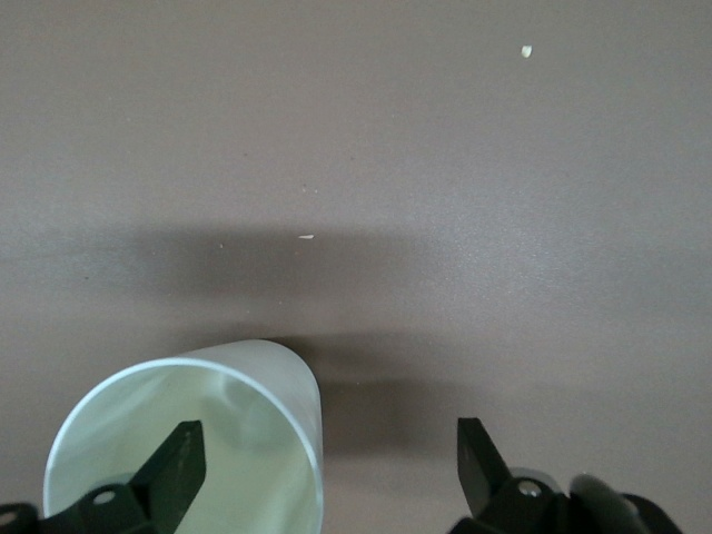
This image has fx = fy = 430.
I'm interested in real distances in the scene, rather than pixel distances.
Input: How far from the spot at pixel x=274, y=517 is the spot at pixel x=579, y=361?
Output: 14.3cm.
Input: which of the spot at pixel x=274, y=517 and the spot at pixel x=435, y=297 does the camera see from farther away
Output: The spot at pixel x=435, y=297.
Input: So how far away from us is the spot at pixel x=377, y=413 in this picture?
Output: 19.3cm.
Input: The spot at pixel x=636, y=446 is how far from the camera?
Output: 18.9cm.
